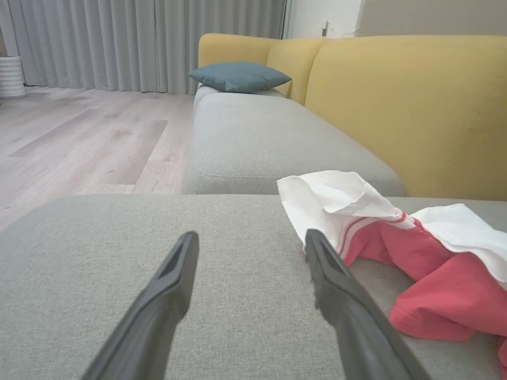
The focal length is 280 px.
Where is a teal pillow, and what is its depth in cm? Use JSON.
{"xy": [236, 76], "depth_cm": 156.2}
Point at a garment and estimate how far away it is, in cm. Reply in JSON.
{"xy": [489, 288], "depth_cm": 20.8}
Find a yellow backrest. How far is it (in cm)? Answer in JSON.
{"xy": [459, 105], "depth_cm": 59.9}
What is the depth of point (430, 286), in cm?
23.7
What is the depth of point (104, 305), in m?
0.248
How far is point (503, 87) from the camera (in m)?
0.542
